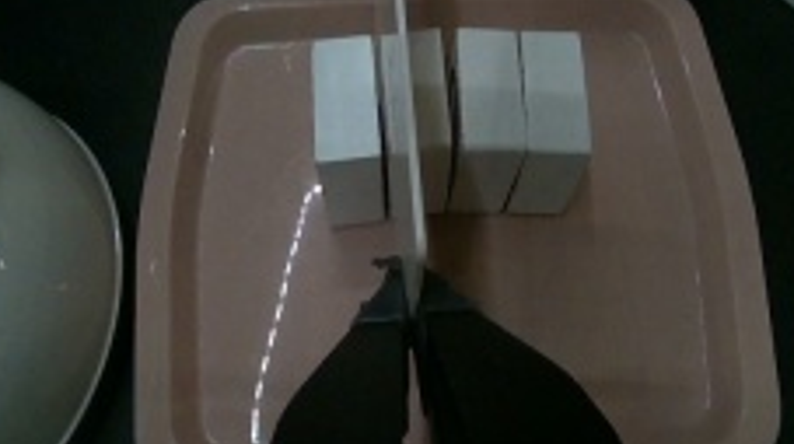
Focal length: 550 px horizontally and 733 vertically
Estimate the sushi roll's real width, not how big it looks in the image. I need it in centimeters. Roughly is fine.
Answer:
2
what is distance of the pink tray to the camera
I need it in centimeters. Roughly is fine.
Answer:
20
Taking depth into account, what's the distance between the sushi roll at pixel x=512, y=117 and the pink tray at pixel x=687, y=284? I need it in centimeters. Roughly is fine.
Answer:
8
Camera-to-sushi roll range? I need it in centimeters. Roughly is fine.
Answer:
17
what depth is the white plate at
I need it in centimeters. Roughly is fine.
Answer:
16
